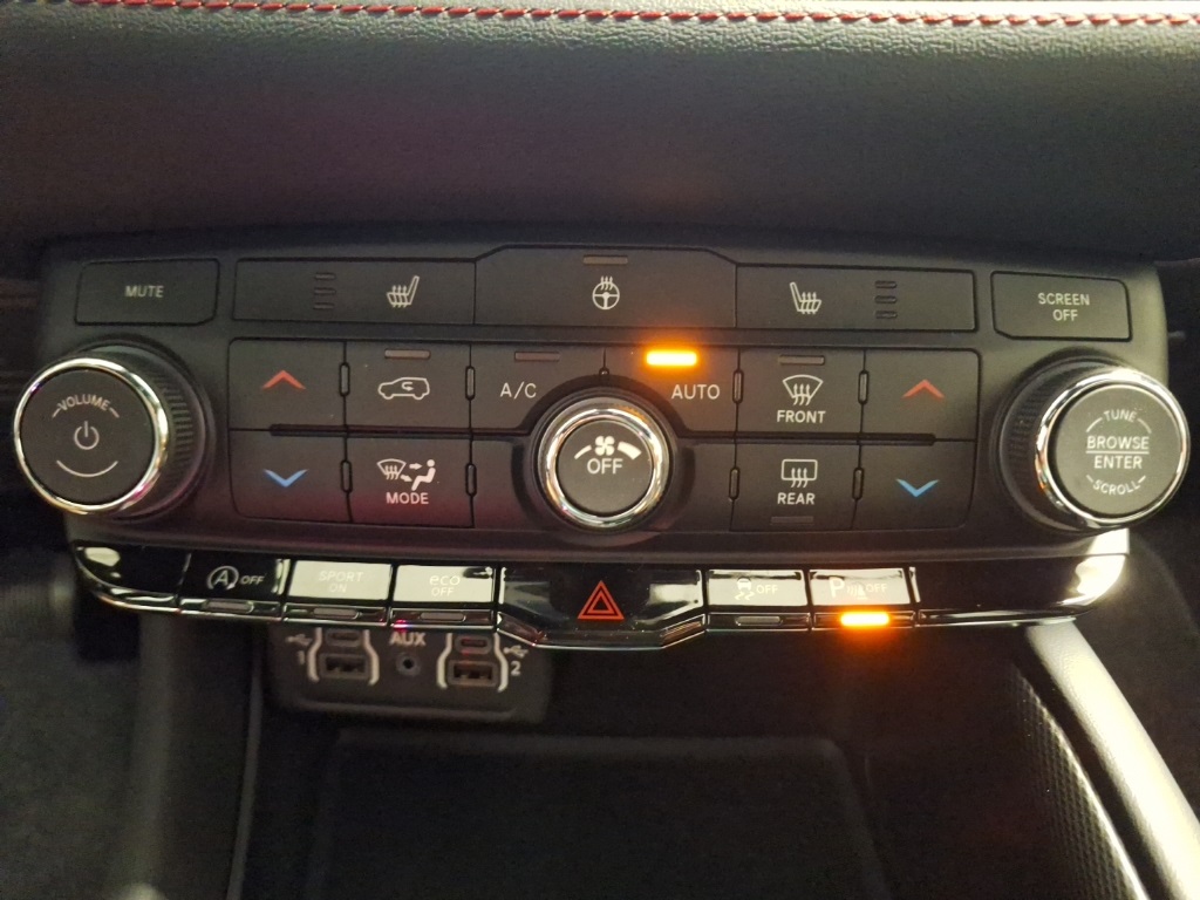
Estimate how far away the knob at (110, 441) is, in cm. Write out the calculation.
Edge pixels: (13, 430), (207, 430)
Real span ≈ 5.1 cm
Span in pixels = 207 − 13 = 194 px
Focal length ≈ 800 px
Depth = focal length × real span ÷ span in pixels = 800 × 5.1 ÷ 194 = 21.0 cm
